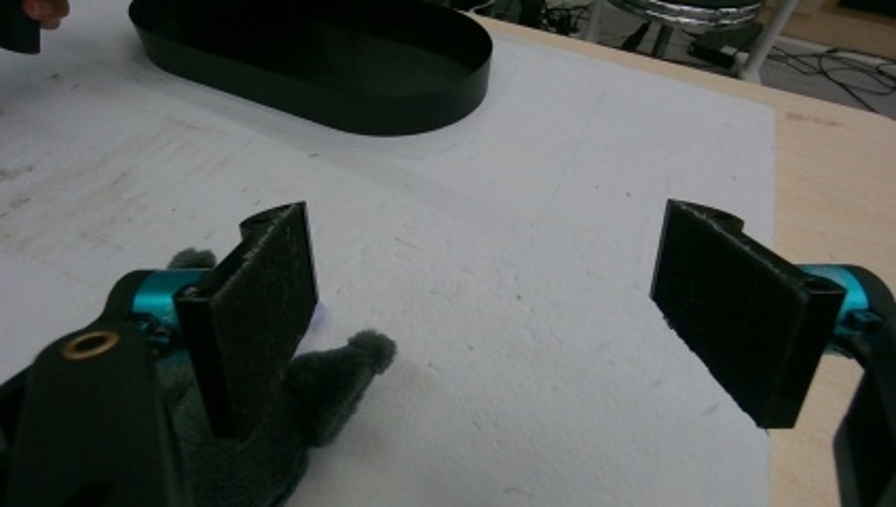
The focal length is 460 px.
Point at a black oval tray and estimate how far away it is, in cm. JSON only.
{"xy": [370, 68], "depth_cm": 36.4}
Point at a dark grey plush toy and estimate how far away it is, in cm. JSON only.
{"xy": [248, 472], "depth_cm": 13.1}
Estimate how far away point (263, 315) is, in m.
0.085
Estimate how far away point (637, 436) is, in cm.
18.1
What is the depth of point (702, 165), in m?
0.301
